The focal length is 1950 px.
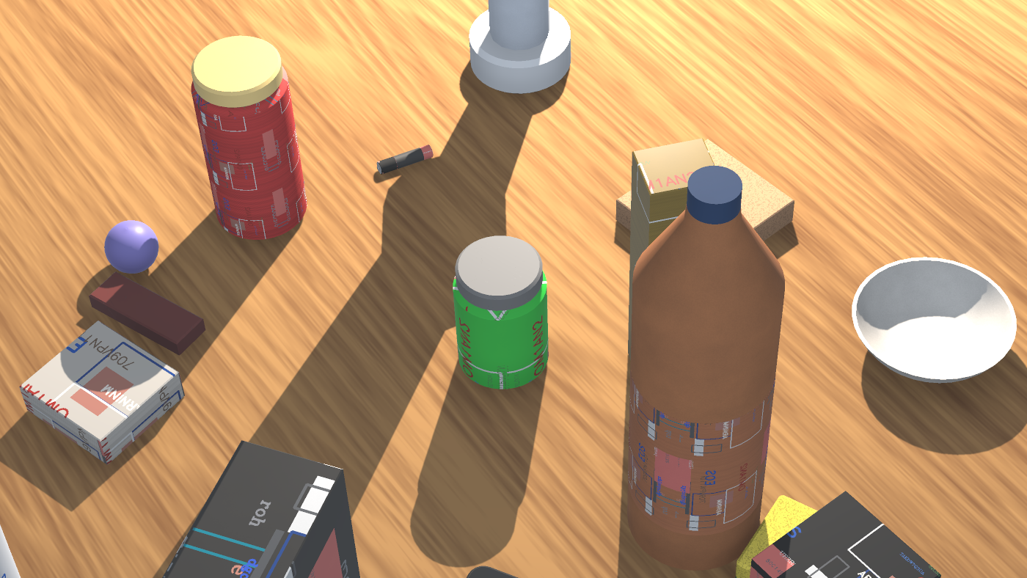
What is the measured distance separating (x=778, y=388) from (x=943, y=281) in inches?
5.92

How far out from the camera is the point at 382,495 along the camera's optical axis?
1318mm

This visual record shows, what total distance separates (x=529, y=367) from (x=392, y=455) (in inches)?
4.45

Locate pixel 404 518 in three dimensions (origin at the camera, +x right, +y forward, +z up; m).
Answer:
(-0.073, 1.305, -0.154)

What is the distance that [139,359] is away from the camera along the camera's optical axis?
1.37 meters

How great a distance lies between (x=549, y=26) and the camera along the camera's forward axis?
1585mm

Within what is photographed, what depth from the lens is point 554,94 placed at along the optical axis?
5.189 feet

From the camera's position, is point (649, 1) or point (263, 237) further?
point (649, 1)

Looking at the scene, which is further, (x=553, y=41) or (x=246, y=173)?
(x=553, y=41)

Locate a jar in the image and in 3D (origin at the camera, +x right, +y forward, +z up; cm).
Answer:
(249,137), at (-19.0, 139.6, 10.9)

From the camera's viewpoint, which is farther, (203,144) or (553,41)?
(553,41)

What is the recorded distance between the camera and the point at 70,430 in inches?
52.96

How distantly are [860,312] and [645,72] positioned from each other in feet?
1.04

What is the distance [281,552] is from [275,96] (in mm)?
419

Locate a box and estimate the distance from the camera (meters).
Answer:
(102, 392), 1.350 meters

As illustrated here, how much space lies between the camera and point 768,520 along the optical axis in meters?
1.26

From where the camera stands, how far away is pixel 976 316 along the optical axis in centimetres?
139.6

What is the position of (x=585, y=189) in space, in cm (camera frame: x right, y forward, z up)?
(5.6, 150.8, 7.7)

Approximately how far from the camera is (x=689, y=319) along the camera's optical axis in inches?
43.16
